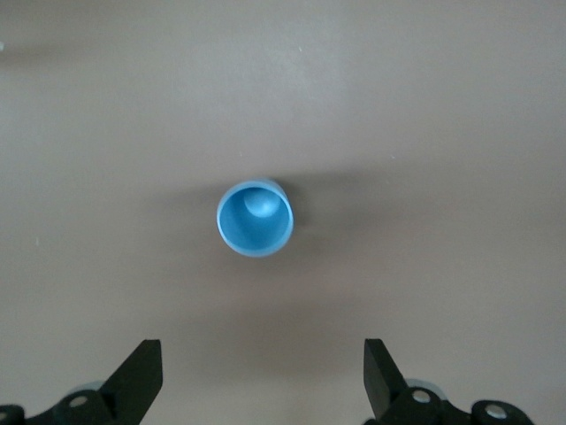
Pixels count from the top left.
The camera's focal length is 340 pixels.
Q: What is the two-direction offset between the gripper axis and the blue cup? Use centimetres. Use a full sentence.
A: Lining the jaws up with the blue cup requires a translation of 3.2 centimeters to the left and 4.1 centimeters up.
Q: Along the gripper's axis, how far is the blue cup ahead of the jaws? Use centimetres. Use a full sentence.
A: Moving straight along its axis, the tool tip reaches the level of the blue cup after 29.6 centimeters.
